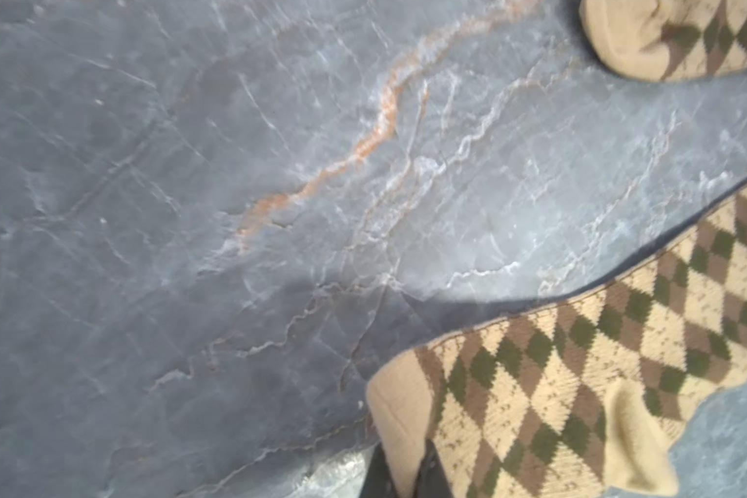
Getting the TCP in line with the argyle sock at pixel (x=660, y=31) takes 12 centimeters right and 11 centimeters up.
Counting only the direction the gripper points, the argyle sock at pixel (x=660, y=31) is ahead of the jaw tips by 12 centimeters.
